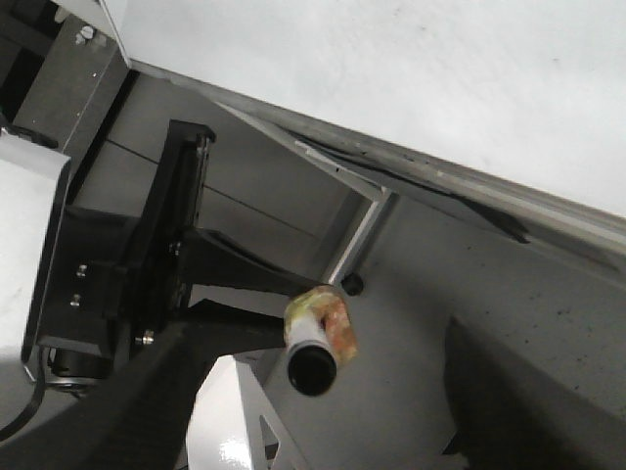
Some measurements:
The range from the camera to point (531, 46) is 209 millimeters.
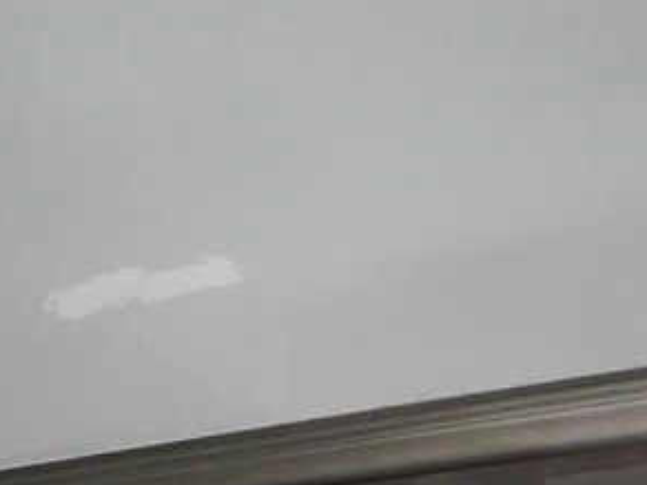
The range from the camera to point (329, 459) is 306 millimeters.
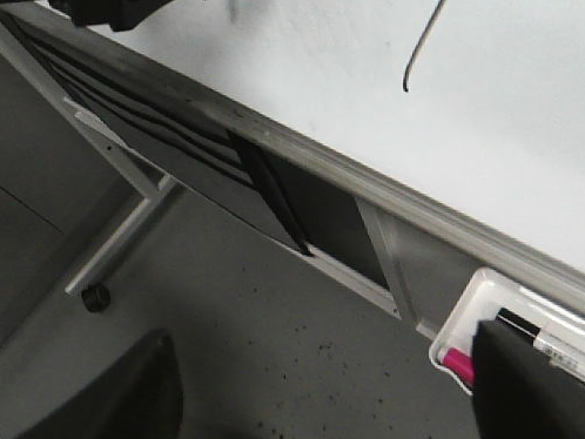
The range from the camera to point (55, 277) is 1401 millimeters.
